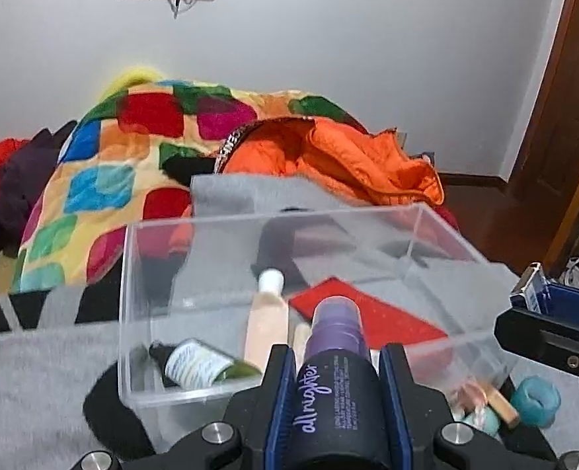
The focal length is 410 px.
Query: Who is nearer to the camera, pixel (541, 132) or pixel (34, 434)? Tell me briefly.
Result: Closer: pixel (34, 434)
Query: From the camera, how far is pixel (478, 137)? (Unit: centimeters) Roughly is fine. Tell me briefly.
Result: Looks like 220 centimetres.
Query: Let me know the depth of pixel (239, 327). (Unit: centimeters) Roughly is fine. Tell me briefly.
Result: 31 centimetres from the camera.
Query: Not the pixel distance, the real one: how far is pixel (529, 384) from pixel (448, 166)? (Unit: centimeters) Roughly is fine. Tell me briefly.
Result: I'd say 224 centimetres.
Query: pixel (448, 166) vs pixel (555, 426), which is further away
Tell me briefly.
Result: It's pixel (448, 166).
